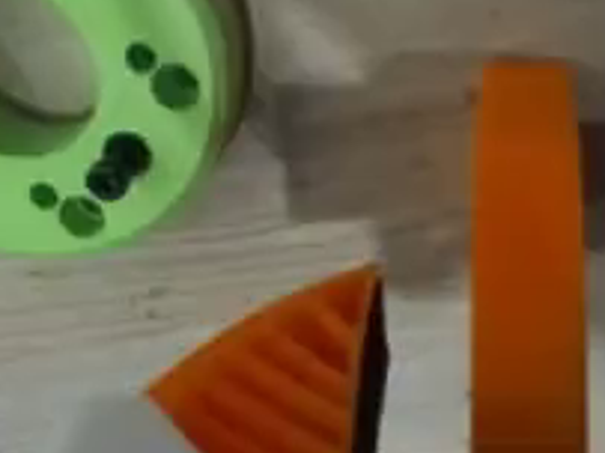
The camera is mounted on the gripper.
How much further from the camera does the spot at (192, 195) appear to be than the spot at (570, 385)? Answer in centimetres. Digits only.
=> 9.1
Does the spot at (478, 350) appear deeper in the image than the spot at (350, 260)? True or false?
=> false
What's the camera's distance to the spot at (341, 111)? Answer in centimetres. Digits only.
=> 24.6
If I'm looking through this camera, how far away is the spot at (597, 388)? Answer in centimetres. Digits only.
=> 26.9
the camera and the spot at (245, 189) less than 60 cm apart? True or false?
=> true
